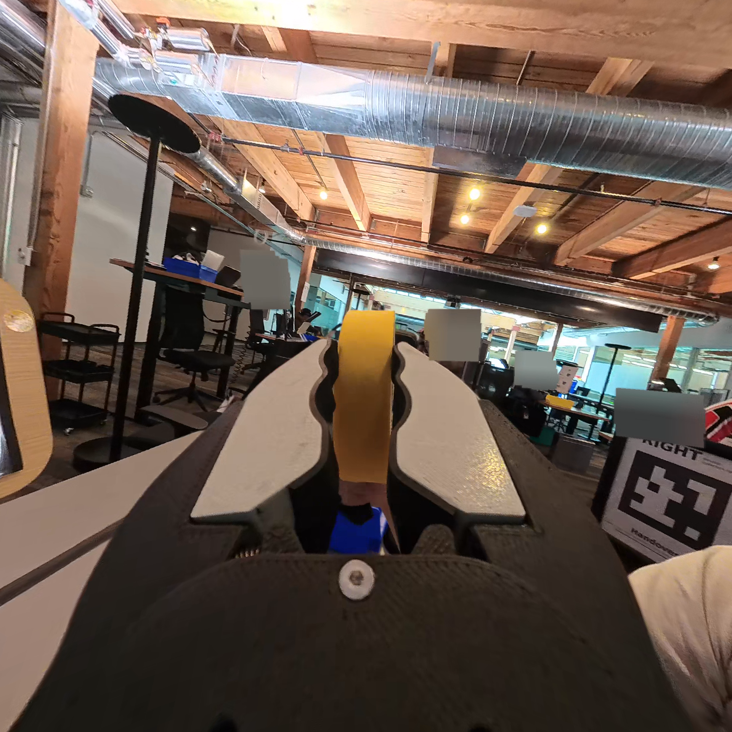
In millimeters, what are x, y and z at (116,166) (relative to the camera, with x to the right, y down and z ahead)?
(-3526, -2815, 4339)

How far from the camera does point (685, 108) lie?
6.010 ft

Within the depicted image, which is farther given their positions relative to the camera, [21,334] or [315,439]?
[21,334]

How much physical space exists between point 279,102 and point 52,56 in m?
1.45

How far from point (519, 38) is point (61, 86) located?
2929 mm

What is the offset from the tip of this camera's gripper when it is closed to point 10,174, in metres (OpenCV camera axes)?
(-3.685, -1.980, 3.043)

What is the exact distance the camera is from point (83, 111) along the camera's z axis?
2211 mm

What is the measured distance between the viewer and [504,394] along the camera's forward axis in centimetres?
437.7

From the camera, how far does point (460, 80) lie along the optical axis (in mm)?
2017

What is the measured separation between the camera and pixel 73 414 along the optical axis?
6.729 feet

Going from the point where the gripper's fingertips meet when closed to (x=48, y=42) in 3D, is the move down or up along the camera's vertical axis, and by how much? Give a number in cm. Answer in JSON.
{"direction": "up", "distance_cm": 213.2}

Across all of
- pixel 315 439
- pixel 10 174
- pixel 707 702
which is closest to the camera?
pixel 315 439

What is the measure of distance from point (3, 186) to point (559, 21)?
16.489 ft

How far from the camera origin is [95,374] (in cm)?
206.2

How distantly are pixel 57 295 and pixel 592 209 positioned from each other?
5973 mm

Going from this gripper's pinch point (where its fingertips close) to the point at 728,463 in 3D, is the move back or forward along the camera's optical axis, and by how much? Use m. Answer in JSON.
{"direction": "forward", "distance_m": 0.441}

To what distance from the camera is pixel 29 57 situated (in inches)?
85.85

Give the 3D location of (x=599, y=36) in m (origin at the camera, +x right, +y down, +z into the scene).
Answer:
(1.244, -1.761, 1.639)

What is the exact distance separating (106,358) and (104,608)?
523.9 centimetres

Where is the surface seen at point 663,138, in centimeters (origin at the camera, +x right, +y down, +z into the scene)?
(183.3, -140.1, 189.5)

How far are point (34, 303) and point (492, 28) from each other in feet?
11.37

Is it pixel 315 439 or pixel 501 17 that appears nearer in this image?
pixel 315 439

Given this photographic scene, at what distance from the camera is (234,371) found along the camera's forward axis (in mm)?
4708

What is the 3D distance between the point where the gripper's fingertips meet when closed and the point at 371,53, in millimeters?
3685

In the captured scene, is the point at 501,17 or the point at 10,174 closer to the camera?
the point at 501,17

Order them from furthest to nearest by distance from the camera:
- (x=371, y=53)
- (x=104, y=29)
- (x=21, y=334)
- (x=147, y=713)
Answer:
(x=371, y=53), (x=104, y=29), (x=21, y=334), (x=147, y=713)

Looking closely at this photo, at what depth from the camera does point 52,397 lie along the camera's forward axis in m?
2.24
